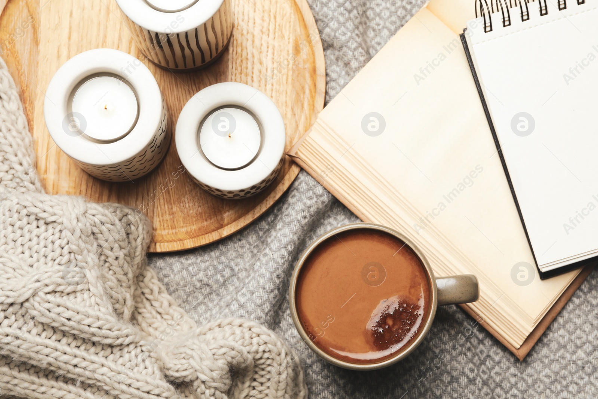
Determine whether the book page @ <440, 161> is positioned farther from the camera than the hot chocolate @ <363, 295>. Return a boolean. true
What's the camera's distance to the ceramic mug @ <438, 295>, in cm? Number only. 36.9
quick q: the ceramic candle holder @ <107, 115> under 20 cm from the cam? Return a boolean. false
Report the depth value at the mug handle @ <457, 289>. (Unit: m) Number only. 0.371
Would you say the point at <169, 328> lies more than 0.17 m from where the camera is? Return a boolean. true
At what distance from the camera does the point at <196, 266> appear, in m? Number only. 0.434
